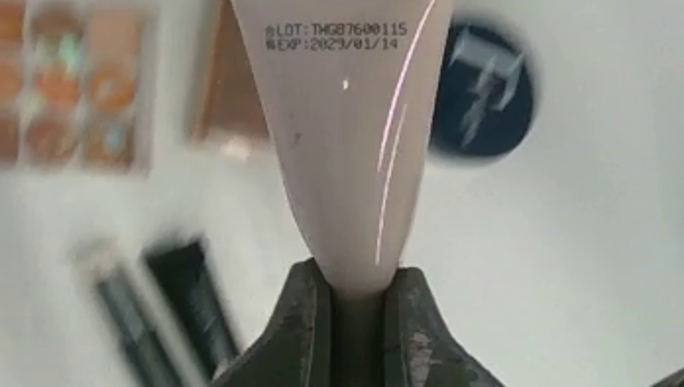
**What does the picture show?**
A dark gripper holds a pale pinkish tube above a white surface with blurry makeup items on it.

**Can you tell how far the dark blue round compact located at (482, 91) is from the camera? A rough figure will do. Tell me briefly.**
Somewhere near 37 cm.

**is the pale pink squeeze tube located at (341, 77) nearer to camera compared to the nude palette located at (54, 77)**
yes

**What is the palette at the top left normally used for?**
It is normally used for applying makeup colours to the face or eyes.

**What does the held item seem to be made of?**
It seems to be made of smooth, shiny plastic.

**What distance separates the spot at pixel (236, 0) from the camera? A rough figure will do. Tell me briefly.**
Around 13 cm.

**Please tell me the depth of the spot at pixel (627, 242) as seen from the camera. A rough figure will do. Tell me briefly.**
Around 43 cm.

